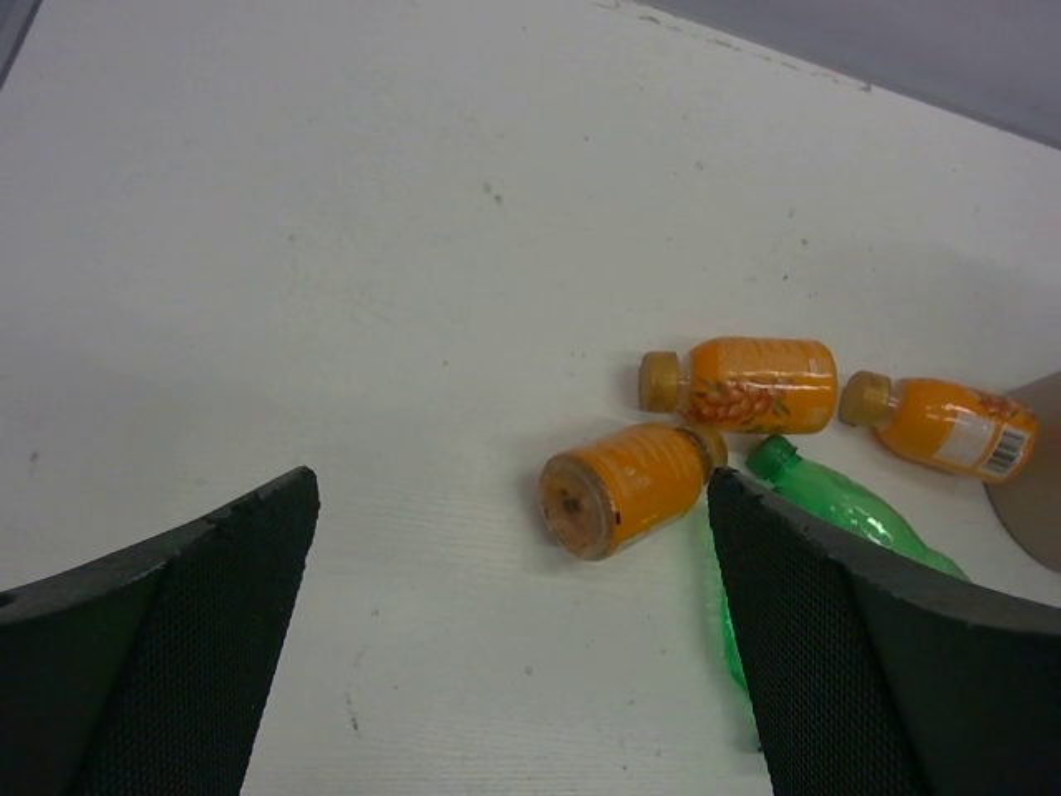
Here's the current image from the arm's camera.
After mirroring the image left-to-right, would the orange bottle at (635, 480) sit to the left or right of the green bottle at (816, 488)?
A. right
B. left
A
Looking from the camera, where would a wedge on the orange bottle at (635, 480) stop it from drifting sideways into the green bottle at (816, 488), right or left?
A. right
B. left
A
